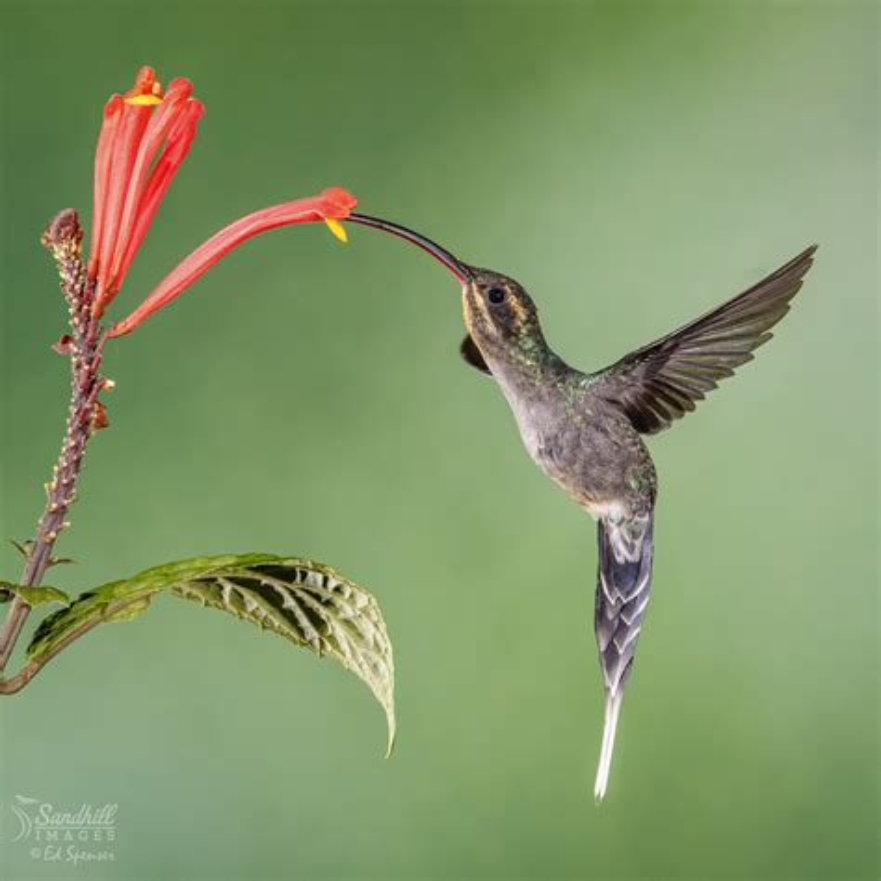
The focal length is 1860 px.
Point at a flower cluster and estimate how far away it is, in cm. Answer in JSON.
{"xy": [144, 184], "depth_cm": 43.3}
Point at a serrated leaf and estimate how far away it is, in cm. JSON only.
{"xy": [259, 603], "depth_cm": 43.1}
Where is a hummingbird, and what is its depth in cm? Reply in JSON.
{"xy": [604, 426], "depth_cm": 47.3}
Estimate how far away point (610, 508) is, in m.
0.474
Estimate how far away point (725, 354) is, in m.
0.465
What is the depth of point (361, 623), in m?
0.432
